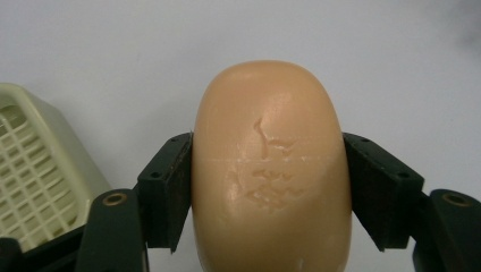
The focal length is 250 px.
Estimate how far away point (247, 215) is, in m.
0.070
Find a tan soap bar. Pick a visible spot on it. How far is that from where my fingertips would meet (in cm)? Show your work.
Where the fingertips would meet: at (261, 152), depth ≈ 11.4 cm
Tan soap bar: at (271, 193), depth ≈ 7.1 cm
Forward = object depth - fingertip depth = 7.1 - 11.4 = -4.3 cm
Right of the fingertips ≈ -0.1 cm
Down from the fingertips ≈ 0.9 cm
Straight-line distance = √(forward² + right² + down²) = √((-4.3)² + (-0.1)² + 0.9²) = 4.4 cm
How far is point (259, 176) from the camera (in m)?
0.072
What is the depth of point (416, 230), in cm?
6.6
